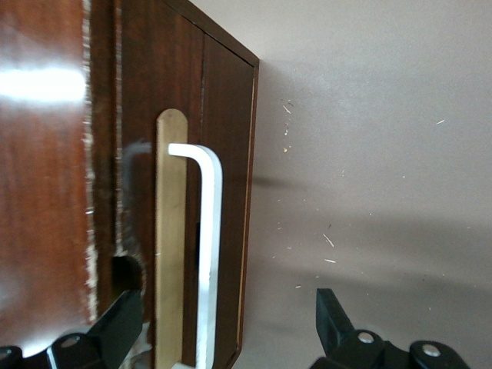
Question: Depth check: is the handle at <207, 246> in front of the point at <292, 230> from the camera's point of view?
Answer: Yes.

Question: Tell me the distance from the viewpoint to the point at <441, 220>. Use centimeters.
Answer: Roughly 27.0 cm.

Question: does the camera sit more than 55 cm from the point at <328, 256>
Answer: No.

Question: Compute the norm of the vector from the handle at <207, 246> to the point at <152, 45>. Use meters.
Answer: Roughly 0.115 m.

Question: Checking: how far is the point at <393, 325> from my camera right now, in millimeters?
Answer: Roughly 297 mm.

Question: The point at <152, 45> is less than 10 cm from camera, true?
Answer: No.

